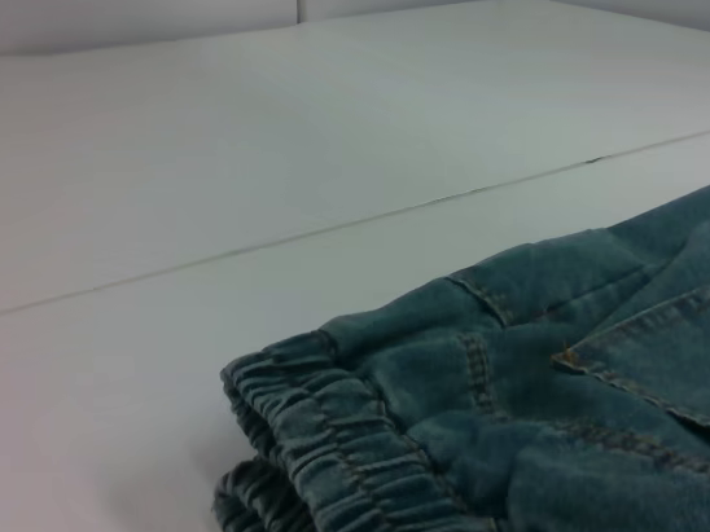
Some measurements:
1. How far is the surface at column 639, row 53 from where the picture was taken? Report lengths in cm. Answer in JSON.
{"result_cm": 92.3}
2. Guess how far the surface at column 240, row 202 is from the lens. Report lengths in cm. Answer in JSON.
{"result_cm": 52.4}
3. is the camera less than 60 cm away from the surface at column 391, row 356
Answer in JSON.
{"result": true}
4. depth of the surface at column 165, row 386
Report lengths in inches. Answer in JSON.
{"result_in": 13.5}
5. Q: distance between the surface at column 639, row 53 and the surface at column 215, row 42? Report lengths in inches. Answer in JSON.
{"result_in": 19.6}
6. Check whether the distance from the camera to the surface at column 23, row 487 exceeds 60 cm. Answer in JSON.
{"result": false}
